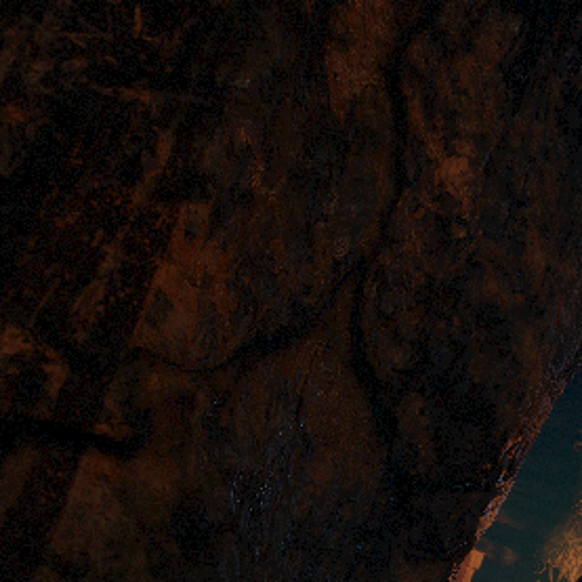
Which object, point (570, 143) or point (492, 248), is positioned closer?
point (492, 248)

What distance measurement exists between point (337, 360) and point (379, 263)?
476 millimetres

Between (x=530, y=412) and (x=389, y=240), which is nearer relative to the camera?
(x=389, y=240)

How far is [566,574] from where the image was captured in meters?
8.45

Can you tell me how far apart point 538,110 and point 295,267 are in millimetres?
1837

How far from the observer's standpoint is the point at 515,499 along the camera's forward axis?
9.69m

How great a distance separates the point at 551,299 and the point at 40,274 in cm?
298

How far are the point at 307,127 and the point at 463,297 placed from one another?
4.64 ft

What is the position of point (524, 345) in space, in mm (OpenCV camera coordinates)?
(1265, 312, 3794)

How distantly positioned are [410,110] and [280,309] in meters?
1.08

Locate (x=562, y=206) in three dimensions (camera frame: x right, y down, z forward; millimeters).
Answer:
(1500, -455, 3930)

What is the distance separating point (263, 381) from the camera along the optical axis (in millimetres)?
2538

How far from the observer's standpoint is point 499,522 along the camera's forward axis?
10.0 meters

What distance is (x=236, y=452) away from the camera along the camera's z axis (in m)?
2.29

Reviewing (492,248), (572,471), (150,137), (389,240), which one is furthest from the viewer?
(572,471)

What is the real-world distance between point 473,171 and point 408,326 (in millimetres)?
790

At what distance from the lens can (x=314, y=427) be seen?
3023 mm

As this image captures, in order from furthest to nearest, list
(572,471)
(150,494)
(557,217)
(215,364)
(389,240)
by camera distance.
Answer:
(572,471)
(557,217)
(389,240)
(215,364)
(150,494)

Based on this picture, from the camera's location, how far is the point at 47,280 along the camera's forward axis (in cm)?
184

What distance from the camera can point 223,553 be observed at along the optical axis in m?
2.15

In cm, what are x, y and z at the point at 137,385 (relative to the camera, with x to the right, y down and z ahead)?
(-43, 27, 185)

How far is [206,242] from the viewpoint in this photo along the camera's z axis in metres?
2.12

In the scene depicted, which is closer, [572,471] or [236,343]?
[236,343]
